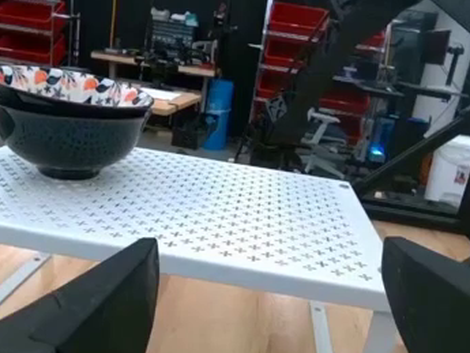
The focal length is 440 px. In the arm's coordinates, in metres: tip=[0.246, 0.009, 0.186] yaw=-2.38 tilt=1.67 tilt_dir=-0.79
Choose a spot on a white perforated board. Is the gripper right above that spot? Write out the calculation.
White perforated board: at (256, 228)
Spot straight below the gripper: below the image
Gap right in the image ≈ 0.012 m
Gap up in the image ≈ 0.174 m
Image right, in the arm's axes = (cos(yaw), sin(yaw)) = (cos(-2.38), sin(-2.38)) = (-0.724, -0.690)
Image up, in the arm's axes = (-sin(yaw), cos(yaw)) = (0.690, -0.724)
Move = gap right × image right + gap up × image up = 0.012 × (-0.724, -0.690) + 0.174 × (0.690, -0.724) = (0.111, -0.134) m
Goal = tip + move = (0.246, 0.009) + (0.111, -0.134) = (0.357, -0.125) m
Distance to move = √(0.111² + (-0.134)²) = 0.174 m
Lined up (within 0.02 m)? 0.174 ≥ 0.02, so no
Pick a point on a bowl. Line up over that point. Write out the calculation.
Bowl: at (70, 145)
Spot straight below the gripper: below the image
Gap right in the image ≈ -0.121 m
Gap up in the image ≈ 0.194 m
Image right, in the arm's axes = (cos(yaw), sin(yaw)) = (cos(-2.38), sin(-2.38)) = (-0.724, -0.690)
Image up, in the arm's axes = (-sin(yaw), cos(yaw)) = (0.690, -0.724)
Move = gap right × image right + gap up × image up = -0.121 × (-0.724, -0.690) + 0.194 × (0.690, -0.724) = (0.221, -0.057) m
Goal = tip + move = (0.246, 0.009) + (0.221, -0.057) = (0.467, -0.048) m
Distance to move = √(0.221² + (-0.057)²) = 0.228 m
Lined up already (within 0.02 m)? 0.228 ≥ 0.02, so no
